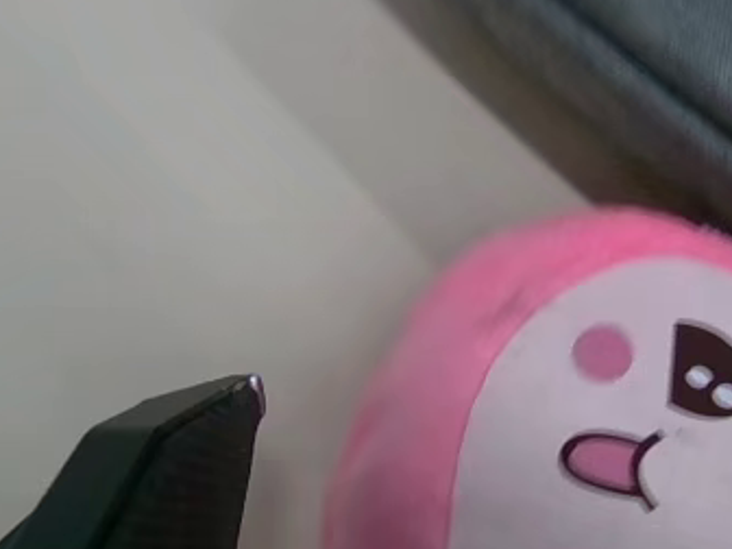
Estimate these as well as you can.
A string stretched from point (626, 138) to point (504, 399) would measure 0.048 m.
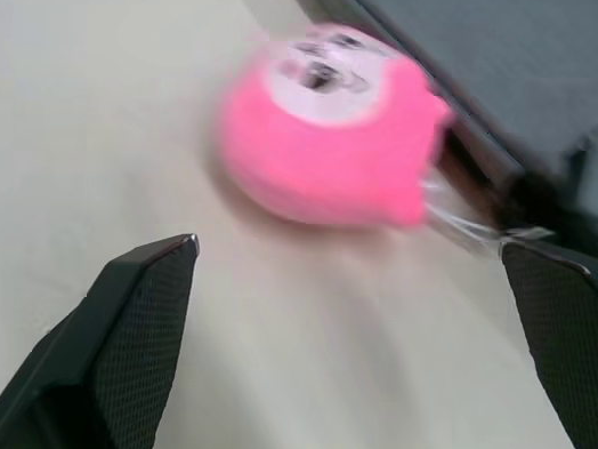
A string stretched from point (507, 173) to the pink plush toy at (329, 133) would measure 0.072 m.
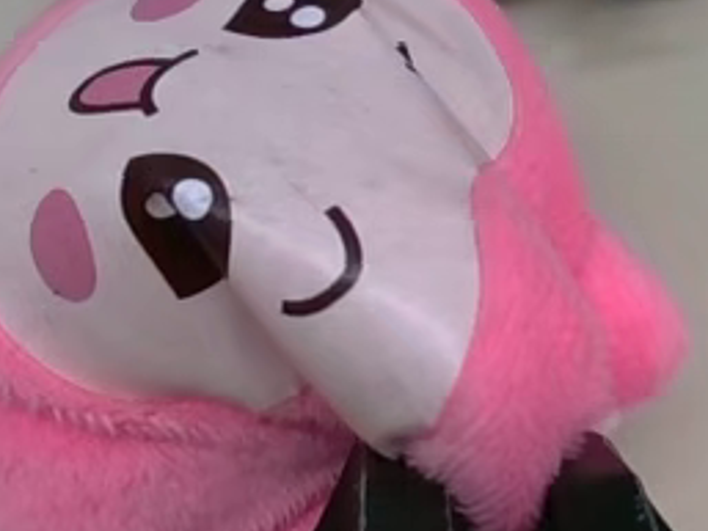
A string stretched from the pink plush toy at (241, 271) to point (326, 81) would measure 0.022 m.
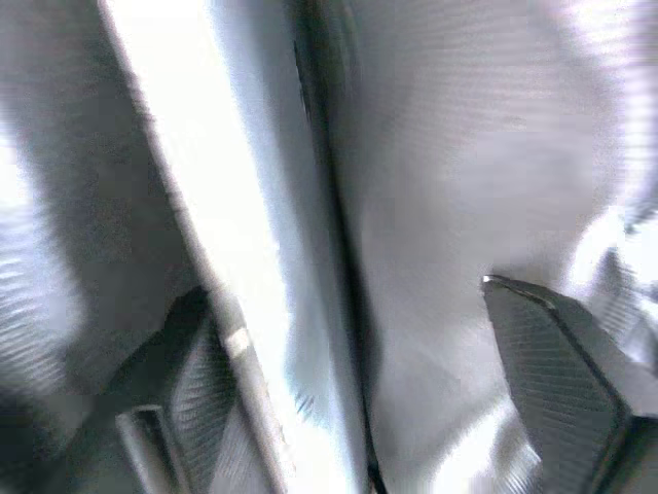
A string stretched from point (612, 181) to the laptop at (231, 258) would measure 0.072 m.
